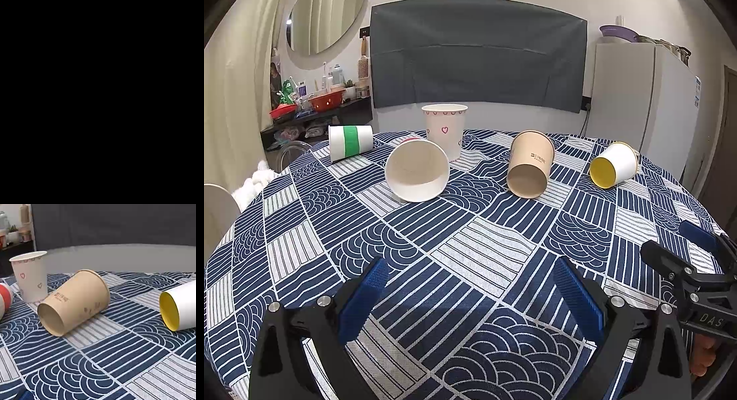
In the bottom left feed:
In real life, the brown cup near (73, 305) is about 10.2 cm long.
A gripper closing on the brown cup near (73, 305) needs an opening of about 5.6 cm.
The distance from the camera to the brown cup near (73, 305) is 24.7 cm.
